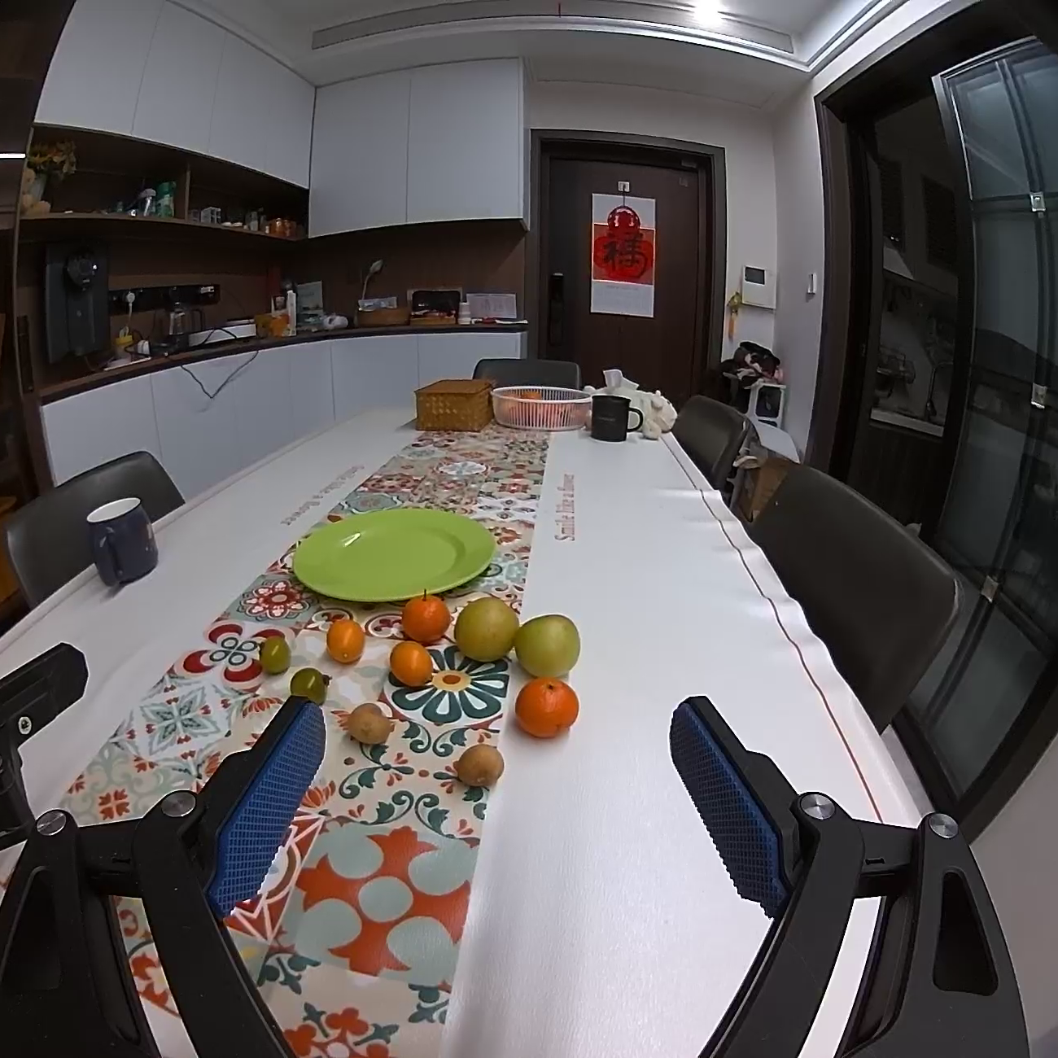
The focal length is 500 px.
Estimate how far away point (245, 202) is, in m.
1.69
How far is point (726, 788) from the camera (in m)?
0.08
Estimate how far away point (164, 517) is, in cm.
68.4
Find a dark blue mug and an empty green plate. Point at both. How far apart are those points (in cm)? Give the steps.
Dark blue mug: at (120, 539), depth ≈ 47.1 cm
Empty green plate: at (395, 554), depth ≈ 55.5 cm
Gap in the image plane ≈ 33.1 cm
Depth gap = 55.5 − 47.1 = 8.4 cm
Straight-line distance = √(gap in the image plane² + depth gap²) = √(33.1² + 8.4²) = 34.1 cm
